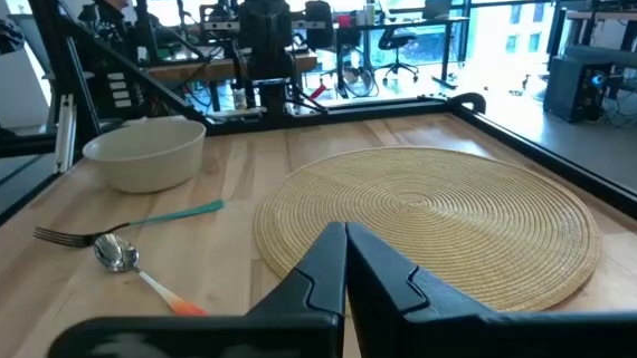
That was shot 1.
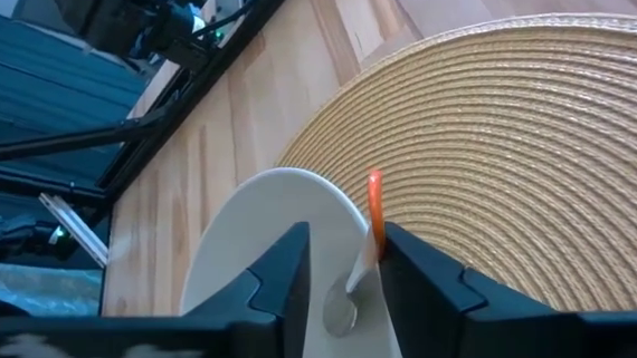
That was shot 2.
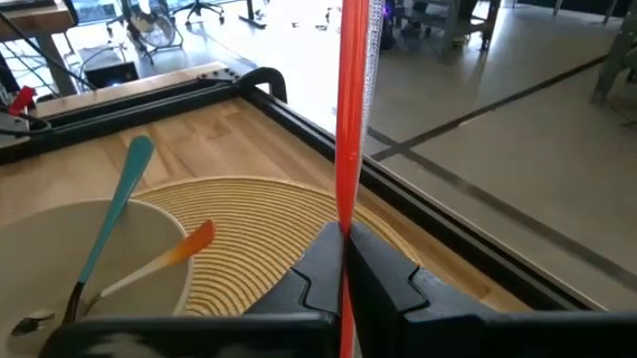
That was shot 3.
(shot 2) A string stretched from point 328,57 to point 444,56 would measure 112 millimetres.
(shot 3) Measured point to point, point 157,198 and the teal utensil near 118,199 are 112 millimetres apart.
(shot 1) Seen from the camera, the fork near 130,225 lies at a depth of 436 millimetres.
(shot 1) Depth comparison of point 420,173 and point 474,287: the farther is point 420,173.
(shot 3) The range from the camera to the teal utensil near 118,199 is 265 millimetres.
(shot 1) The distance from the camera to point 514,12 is 4344 millimetres.
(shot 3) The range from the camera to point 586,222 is 1603 millimetres.
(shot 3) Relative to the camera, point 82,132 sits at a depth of 475 millimetres.
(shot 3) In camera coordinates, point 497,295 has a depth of 271 millimetres.
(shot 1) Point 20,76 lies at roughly 3538 millimetres from the camera.
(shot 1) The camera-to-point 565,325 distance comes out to 35 millimetres.
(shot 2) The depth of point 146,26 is 378 millimetres.
